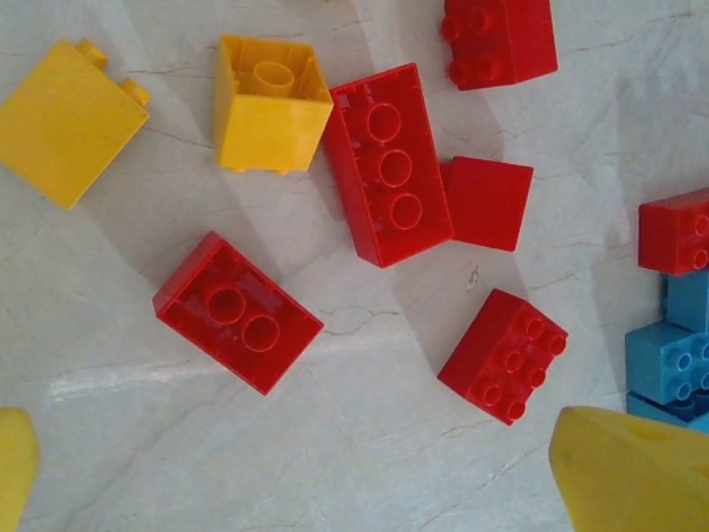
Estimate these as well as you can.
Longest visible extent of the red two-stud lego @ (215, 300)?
My estimate is 50 millimeters.
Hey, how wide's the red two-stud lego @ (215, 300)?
About 31 millimeters across.
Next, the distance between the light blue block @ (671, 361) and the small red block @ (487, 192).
Looks like 145 millimeters.
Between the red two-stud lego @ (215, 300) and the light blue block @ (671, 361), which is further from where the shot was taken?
The light blue block is the farther one.
